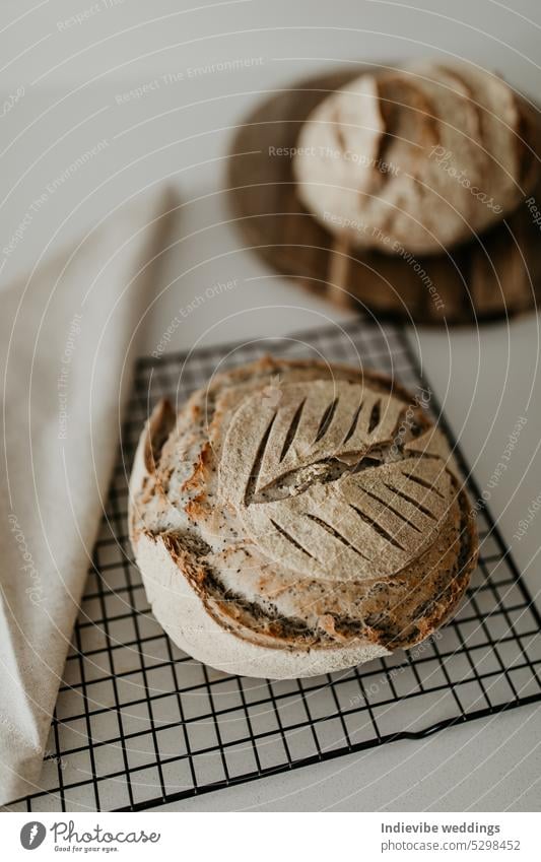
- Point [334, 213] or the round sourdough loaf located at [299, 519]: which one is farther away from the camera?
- Point [334, 213]
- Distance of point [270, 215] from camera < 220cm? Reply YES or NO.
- YES
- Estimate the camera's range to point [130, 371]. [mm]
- Approximately 910mm
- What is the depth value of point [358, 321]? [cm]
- Approximately 95.4cm
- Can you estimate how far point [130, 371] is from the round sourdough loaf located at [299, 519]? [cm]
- Approximately 27.6cm
